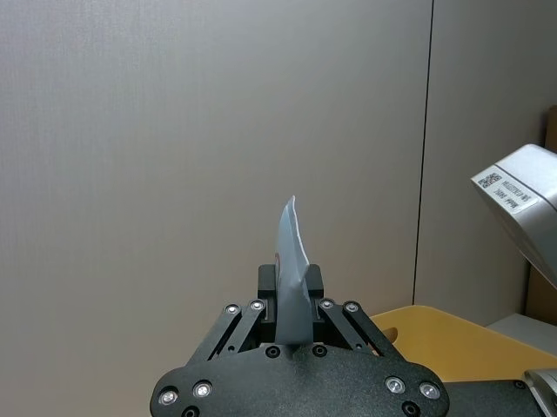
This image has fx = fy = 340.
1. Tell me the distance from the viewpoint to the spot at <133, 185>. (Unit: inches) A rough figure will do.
about 13 inches
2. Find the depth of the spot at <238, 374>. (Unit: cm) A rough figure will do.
about 11 centimetres
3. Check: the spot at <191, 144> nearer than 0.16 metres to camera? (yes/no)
no
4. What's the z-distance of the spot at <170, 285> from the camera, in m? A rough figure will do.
about 0.37 metres
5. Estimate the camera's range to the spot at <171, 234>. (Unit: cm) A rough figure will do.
about 37 centimetres
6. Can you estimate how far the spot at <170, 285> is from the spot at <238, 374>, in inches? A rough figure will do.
about 11 inches
